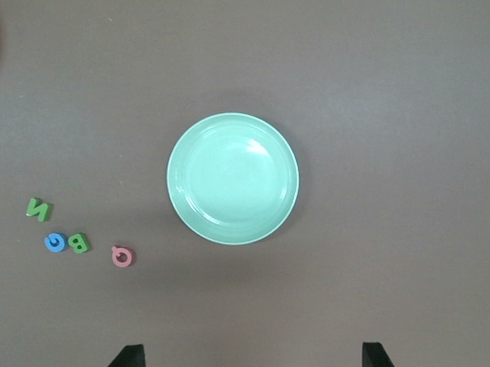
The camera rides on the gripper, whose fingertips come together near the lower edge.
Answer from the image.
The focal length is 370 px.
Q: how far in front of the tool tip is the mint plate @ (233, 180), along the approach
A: 42.1 cm
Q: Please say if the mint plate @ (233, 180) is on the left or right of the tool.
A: Left
